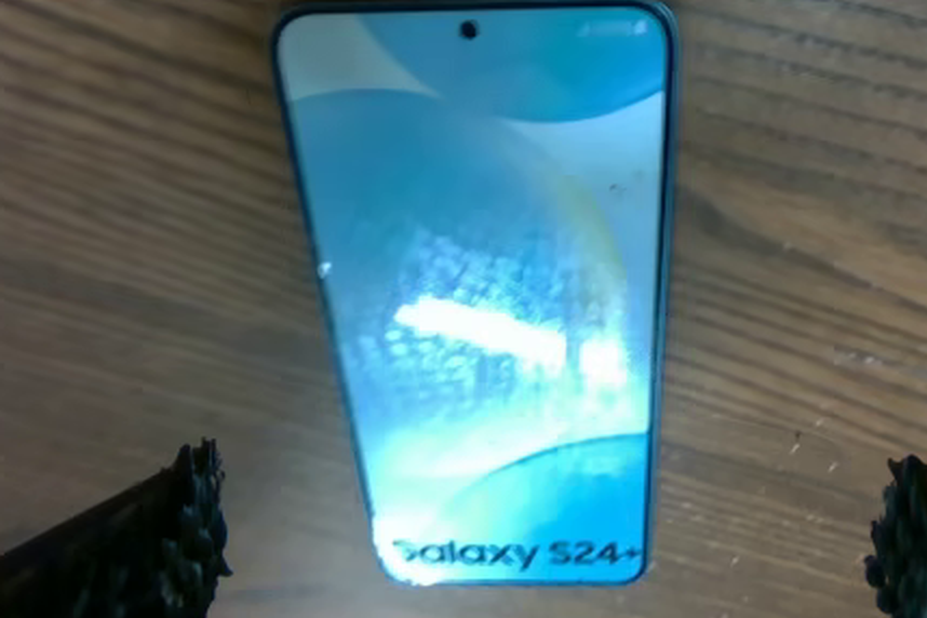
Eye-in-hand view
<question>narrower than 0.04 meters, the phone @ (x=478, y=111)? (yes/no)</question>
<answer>No</answer>
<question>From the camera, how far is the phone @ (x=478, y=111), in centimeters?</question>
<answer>13.3</answer>
